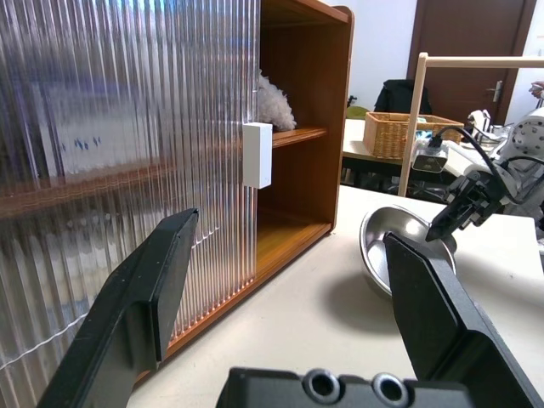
Question: Give me the direct distance from the cabinet at (309, 110) to the spot at pixel (214, 378). Tell me briefly.
Answer: Roughly 36.1 cm in a straight line.

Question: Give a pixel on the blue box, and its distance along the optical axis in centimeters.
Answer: This image doesn't seem to have a blue box in it.

